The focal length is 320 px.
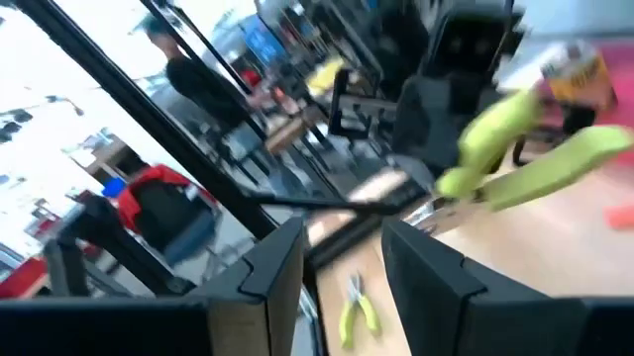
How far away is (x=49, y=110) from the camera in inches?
152.33

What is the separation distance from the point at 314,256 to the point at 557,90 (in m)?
0.530

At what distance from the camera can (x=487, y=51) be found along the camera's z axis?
23.5 centimetres

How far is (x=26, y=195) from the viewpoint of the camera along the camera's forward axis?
403.8 centimetres

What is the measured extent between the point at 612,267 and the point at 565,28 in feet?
9.120

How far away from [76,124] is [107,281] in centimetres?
202.0

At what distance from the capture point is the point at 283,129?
6.298ft

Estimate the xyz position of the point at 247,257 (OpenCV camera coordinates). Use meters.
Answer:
(-0.016, 0.019, 0.074)

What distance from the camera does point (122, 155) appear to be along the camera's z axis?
420.3cm

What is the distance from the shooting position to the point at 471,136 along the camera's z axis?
179mm

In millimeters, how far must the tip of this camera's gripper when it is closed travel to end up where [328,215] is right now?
728

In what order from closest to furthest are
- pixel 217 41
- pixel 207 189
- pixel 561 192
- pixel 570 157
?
pixel 570 157 < pixel 561 192 < pixel 207 189 < pixel 217 41

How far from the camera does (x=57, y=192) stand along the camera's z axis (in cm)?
414.9

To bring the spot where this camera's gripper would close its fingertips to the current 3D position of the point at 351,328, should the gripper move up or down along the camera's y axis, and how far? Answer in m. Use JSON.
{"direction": "down", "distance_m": 0.224}

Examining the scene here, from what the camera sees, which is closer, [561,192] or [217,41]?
[561,192]

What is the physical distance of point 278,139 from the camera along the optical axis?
6.108 ft

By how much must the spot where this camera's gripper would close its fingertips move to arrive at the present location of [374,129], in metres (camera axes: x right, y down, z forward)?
(0.039, -0.057, 0.159)

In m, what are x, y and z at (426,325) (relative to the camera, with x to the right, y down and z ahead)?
(0.026, 0.035, 0.074)

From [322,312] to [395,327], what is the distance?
0.160 meters

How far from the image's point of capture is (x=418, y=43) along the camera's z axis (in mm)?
290

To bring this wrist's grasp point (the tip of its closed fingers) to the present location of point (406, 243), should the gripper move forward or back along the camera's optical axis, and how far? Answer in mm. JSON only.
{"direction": "back", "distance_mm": 26}

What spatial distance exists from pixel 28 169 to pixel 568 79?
5.271 m

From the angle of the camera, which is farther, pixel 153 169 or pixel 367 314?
pixel 153 169

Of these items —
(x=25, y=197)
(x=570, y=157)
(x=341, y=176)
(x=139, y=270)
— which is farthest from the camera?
(x=25, y=197)

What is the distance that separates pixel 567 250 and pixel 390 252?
42.1 centimetres

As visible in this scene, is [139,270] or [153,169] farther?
[153,169]

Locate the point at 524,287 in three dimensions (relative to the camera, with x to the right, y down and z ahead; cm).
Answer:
(4.0, 2.1, 6.1)
